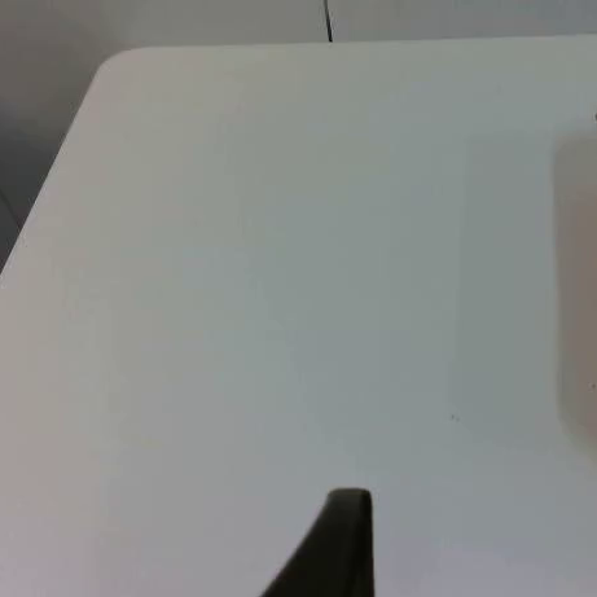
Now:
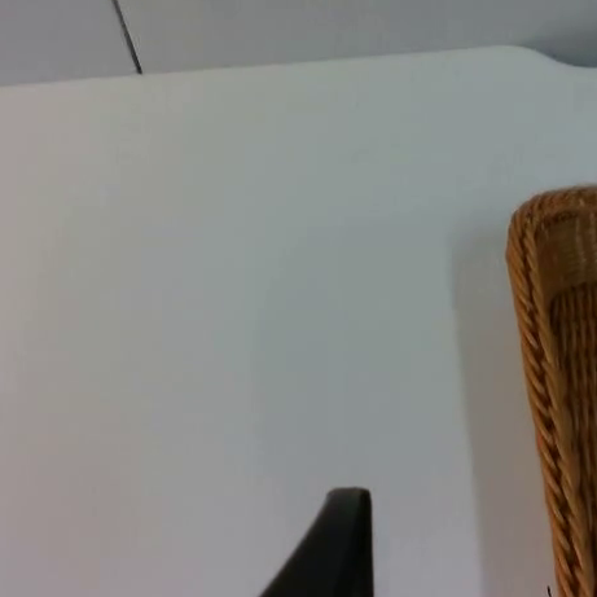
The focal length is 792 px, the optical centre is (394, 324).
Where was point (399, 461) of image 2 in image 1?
[502, 264]
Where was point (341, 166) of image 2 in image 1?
[474, 96]
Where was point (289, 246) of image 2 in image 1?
[430, 139]
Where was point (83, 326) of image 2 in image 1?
[277, 174]
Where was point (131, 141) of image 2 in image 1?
[321, 77]
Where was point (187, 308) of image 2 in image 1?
[351, 169]
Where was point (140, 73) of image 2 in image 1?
[331, 41]
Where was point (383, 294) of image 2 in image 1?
[499, 170]
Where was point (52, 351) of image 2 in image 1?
[254, 186]
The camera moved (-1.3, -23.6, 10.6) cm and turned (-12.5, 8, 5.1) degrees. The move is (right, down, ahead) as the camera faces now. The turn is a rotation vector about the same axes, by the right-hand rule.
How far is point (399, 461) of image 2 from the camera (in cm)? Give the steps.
Match in image 1: (502, 264)
Lens distortion: small
Corrected for the turn = (502, 264) rotated by (12.5, -8, -5.1) degrees = (379, 81)
Disparity in y = 81 - 461 = -380 px
Pixels from centre = 81 - 324 = -243 px
Depth = (focal length × move down - pixels from centre × move ahead) / disparity = (792 × (-23.6) - (-243) × 10.6) / (-380) = (-18691.2 - (-2575.8)) / (-380) = -16115.4 / (-380) = 42.4 cm
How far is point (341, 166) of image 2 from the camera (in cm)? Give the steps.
Match in image 1: (474, 96)
Lens distortion: small
Corrected for the turn = (474, 96) rotated by (12.5, -8, -5.1) degrees = (334, -108)
Disparity in y = -108 - 166 = -274 px
Pixels from centre = -108 - 324 = -432 px
Depth = (focal length × move down - pixels from centre × move ahead) / disparity = (792 × (-23.6) - (-432) × 10.6) / (-274) = (-18691.2 - (-4579.2)) / (-274) = -14112 / (-274) = 51.5 cm
